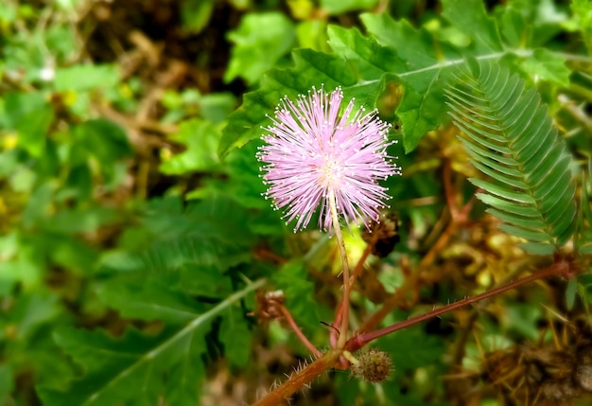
Okay, and how long is the hairy stem at (346, 275)? 2.1 centimetres
Edge to edge, how wide is the spherical flower head? 2.1 centimetres
distance camera the spherical flower head 12.1 centimetres
How wide should I open the fingers to get around the green leaflet at (515, 155)? 1.4 centimetres
what length is the green leaflet at (515, 155) 3.0 centimetres
